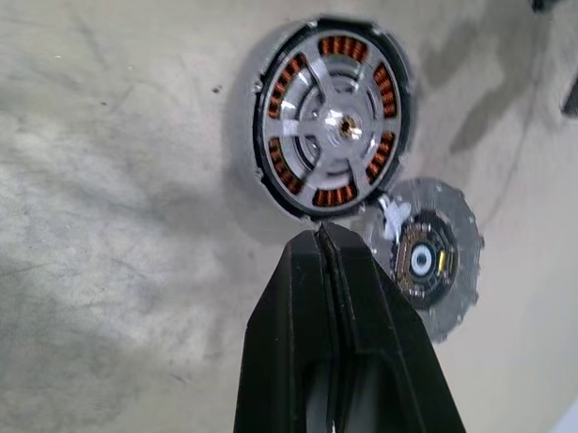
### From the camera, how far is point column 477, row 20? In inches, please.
Around 9.2 in.

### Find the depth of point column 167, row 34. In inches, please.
Around 5.5 in.

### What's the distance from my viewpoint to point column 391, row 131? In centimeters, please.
Around 18.3 cm.

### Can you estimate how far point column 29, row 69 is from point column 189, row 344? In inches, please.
Around 5.2 in.

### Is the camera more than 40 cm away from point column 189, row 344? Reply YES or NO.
NO.

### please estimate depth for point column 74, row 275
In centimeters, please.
Around 14.5 cm.

